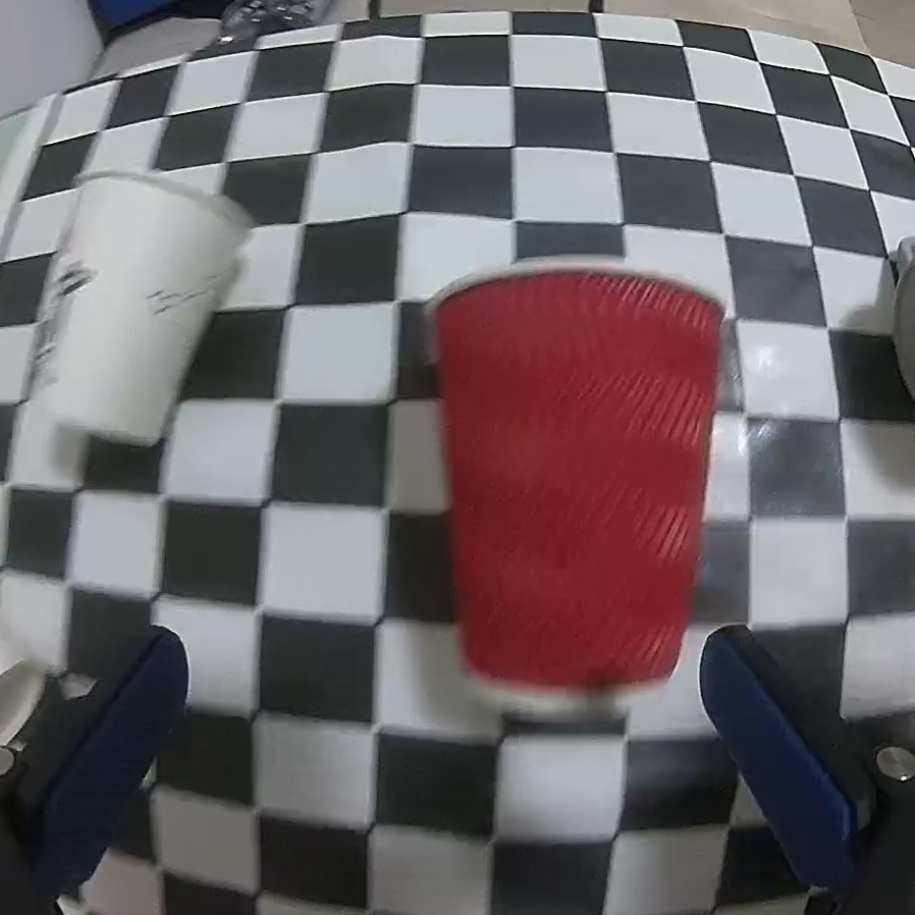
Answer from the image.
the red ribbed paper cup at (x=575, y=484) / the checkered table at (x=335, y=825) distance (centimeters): 15.6
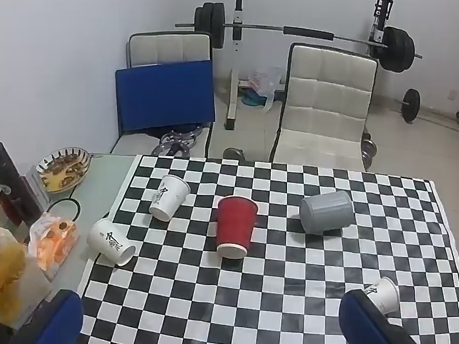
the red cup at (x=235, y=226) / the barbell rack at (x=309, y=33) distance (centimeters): 176.2
